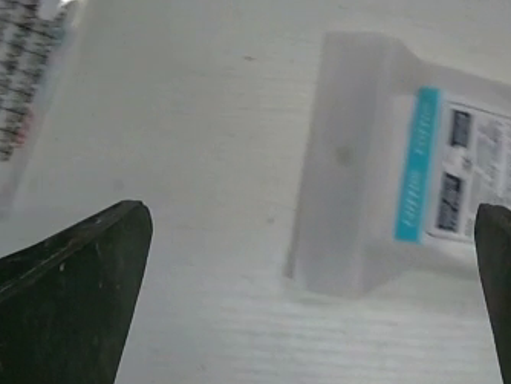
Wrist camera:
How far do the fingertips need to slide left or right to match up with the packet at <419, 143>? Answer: Right by 0.039 m
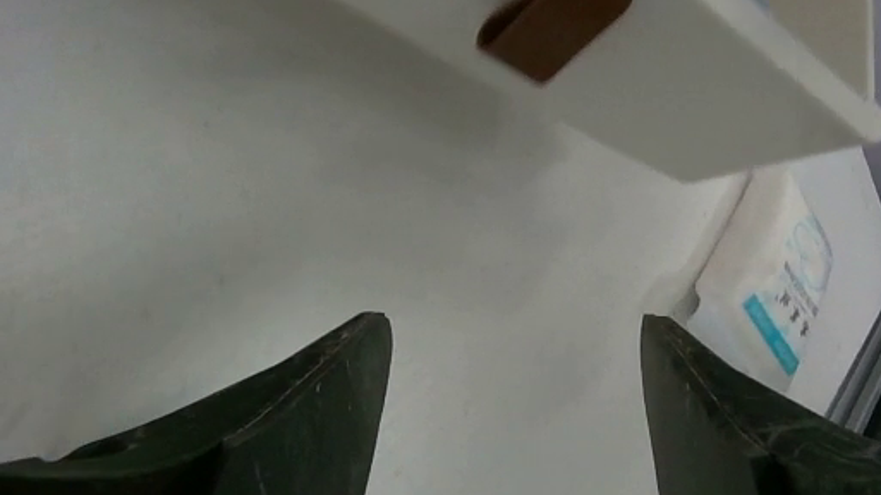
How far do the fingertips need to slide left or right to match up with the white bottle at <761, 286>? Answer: Right by 0.131 m
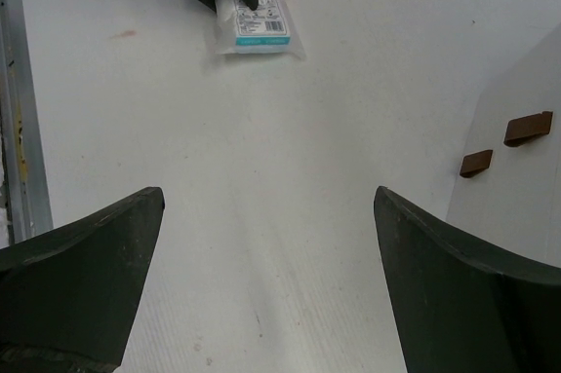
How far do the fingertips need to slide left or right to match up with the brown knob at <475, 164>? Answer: Right by 0.188 m
